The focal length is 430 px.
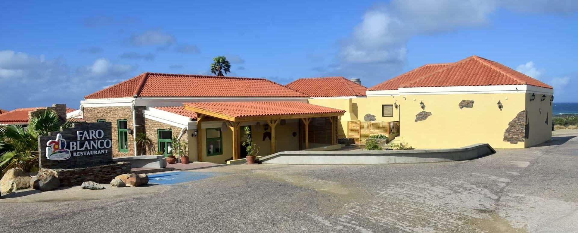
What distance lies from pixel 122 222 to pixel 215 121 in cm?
1194

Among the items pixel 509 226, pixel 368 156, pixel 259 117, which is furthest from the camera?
pixel 259 117

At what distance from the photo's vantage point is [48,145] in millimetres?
12336

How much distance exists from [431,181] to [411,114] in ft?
33.4

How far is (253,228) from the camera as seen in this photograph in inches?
293

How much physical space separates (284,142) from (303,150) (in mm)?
2399

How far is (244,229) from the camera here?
290 inches

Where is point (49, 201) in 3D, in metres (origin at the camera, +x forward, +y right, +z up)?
(9.84, -5.49, -1.96)

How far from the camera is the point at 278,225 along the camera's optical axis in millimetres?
7602

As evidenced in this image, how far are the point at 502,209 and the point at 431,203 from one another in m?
1.42

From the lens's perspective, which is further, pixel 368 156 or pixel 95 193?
pixel 368 156

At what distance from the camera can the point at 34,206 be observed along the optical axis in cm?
931

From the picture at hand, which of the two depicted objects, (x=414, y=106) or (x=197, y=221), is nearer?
(x=197, y=221)

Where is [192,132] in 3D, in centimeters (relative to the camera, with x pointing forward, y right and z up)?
(1872, -421, -72)

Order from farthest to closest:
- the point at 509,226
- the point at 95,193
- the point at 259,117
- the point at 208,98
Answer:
1. the point at 208,98
2. the point at 259,117
3. the point at 95,193
4. the point at 509,226

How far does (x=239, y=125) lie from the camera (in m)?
19.2

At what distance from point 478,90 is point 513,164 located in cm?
586

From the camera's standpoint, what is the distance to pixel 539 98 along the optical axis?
22156 millimetres

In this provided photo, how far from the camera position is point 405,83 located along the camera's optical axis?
26.0 m

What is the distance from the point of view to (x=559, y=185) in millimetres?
11195

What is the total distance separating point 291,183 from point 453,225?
16.5ft

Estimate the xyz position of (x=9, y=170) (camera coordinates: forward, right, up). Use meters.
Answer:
(12.26, -7.98, -1.54)
